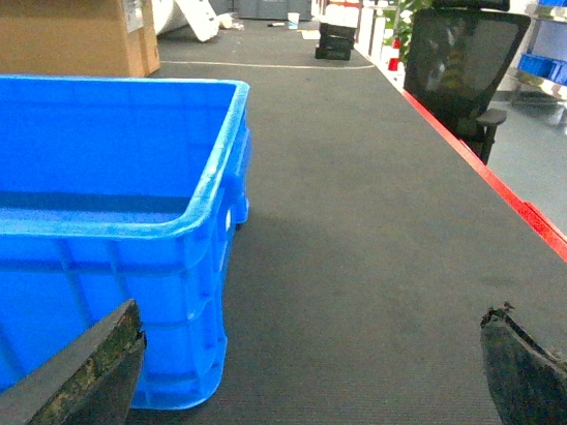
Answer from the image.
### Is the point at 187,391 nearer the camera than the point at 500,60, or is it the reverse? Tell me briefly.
The point at 187,391, I think.

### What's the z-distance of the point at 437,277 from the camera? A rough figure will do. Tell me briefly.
Roughly 46 centimeters.

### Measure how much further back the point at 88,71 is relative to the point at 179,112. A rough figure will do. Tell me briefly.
About 61 centimeters further away.

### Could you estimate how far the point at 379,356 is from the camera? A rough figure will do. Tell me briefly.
Looks like 36 centimeters.

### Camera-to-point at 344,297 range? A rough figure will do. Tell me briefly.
That's 43 centimeters.

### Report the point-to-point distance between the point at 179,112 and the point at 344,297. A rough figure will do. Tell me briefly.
That's roughly 29 centimeters.

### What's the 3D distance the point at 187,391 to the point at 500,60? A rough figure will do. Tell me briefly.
Close to 200 centimeters.

